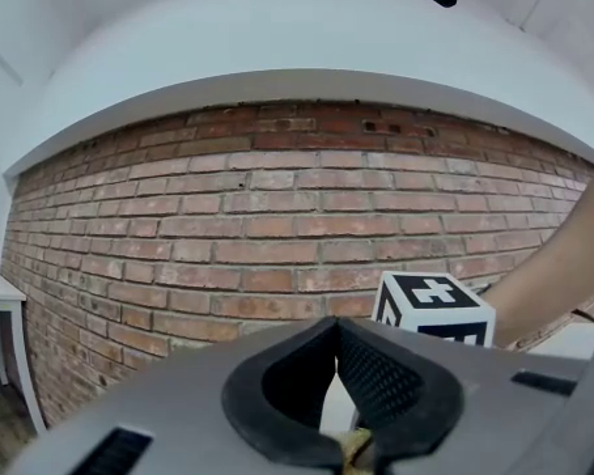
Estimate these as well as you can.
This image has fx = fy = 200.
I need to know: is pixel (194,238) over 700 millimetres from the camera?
No.
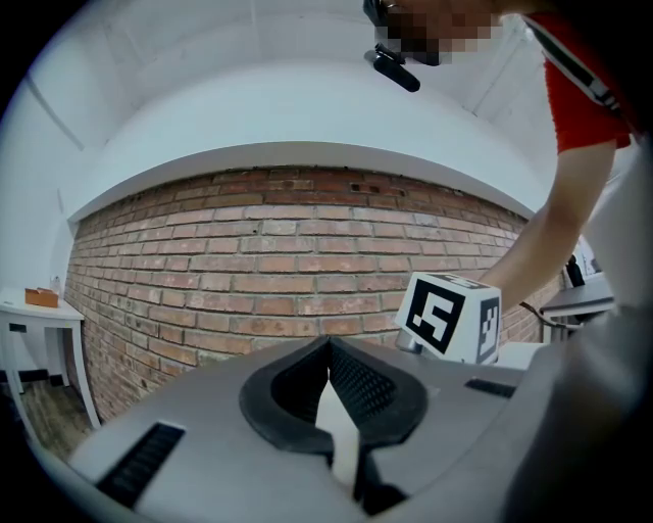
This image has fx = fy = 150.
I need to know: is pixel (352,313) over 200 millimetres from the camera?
Yes.
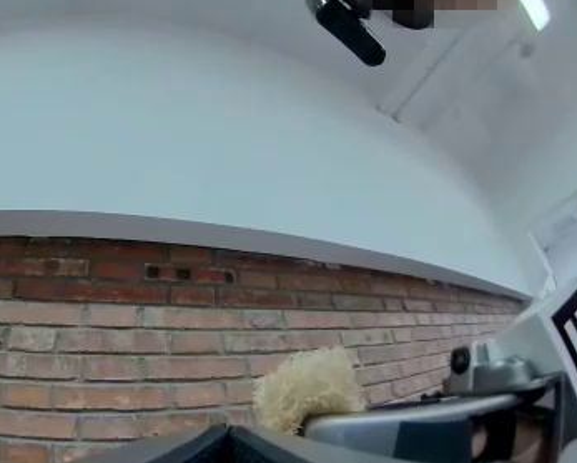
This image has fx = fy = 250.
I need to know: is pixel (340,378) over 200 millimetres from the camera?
No.
